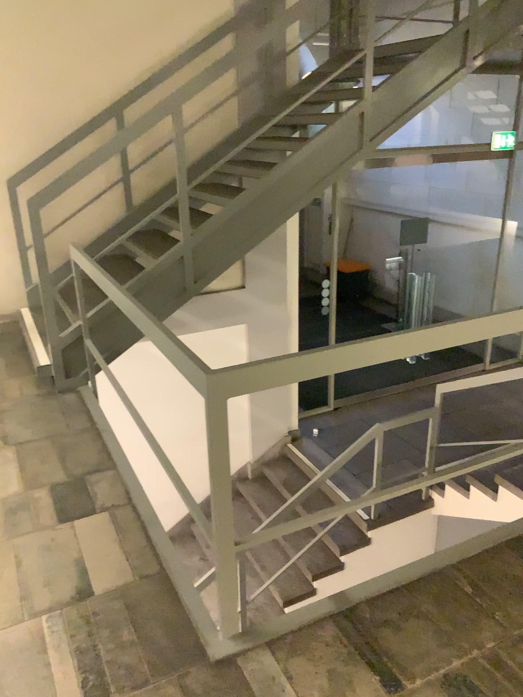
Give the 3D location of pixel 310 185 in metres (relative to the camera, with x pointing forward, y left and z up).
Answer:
(3.85, -0.33, 1.03)

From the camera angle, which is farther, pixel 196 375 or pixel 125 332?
pixel 125 332

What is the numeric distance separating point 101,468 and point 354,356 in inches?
59.9

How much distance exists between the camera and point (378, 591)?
6.48 feet

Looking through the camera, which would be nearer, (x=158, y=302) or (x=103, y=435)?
(x=103, y=435)

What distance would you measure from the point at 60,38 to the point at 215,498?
4012 millimetres

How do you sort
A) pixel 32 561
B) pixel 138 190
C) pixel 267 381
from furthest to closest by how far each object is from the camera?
pixel 138 190, pixel 32 561, pixel 267 381

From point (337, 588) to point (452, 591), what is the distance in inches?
15.1

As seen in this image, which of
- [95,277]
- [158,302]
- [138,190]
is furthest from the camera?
[138,190]

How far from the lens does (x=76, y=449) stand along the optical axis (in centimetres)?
289

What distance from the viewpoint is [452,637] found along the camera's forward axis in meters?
1.78

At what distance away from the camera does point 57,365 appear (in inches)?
140

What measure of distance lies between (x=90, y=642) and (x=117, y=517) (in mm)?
606

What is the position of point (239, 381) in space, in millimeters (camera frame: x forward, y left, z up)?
(1547, 55, -108)

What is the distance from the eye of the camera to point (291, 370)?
160 centimetres

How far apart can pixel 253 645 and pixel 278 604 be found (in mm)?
173

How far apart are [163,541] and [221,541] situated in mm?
571

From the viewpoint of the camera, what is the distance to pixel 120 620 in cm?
186

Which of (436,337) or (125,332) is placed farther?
(125,332)

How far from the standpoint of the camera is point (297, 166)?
12.4 ft

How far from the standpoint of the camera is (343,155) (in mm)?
3871

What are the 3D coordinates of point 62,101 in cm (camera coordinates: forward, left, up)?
(443, 151, 184)

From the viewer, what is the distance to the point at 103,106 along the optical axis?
4508mm
